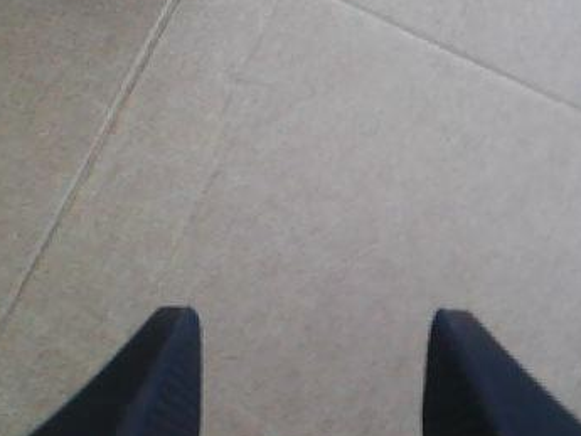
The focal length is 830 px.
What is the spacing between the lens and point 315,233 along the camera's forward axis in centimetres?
27.6

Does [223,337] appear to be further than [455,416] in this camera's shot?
Yes

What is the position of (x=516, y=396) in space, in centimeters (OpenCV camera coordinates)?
(2.5, 2.0, 9.5)

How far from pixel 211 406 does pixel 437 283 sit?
82mm

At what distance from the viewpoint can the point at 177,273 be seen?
0.916 feet

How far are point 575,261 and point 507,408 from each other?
188 millimetres

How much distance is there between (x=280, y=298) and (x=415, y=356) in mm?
47

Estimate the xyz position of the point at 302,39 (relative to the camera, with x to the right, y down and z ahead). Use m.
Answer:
(0.004, -0.063, 0.288)

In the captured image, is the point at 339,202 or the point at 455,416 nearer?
the point at 455,416

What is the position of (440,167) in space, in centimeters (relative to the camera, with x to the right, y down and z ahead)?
(5.0, -1.7, 27.5)

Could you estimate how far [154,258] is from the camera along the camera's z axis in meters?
0.281

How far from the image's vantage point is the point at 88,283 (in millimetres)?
281

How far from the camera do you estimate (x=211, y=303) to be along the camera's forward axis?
277 mm

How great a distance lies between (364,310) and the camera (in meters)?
0.271

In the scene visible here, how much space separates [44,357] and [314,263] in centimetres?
9.3

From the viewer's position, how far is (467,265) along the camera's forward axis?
0.886ft

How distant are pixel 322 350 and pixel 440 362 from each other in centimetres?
16.3

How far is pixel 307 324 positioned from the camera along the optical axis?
0.895ft

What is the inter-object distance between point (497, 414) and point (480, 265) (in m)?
0.183

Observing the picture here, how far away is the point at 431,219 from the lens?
27.3 centimetres
